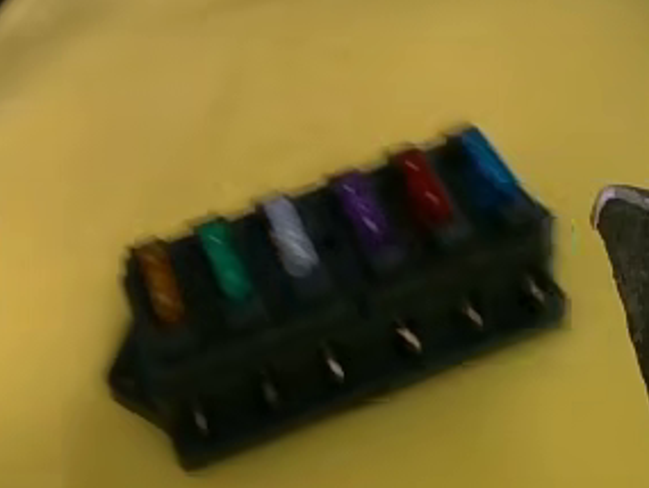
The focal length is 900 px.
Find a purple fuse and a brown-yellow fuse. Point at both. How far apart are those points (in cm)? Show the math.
Purple fuse: pixel (356, 192), depth ≈ 19.9 cm
Brown-yellow fuse: pixel (165, 295), depth ≈ 18.9 cm
Difference in the image plane ≈ 4.7 cm
Depth difference = 19.9 - 18.9 = 1.0 cm
Straight-line distance = √(difference in the image plane² + depth difference²) = √(4.7² + 1.0²) = 4.8 cm
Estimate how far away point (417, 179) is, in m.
0.197
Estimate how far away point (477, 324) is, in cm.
19.3
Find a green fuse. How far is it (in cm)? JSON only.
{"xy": [215, 238], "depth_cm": 19.4}
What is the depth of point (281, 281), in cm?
18.9
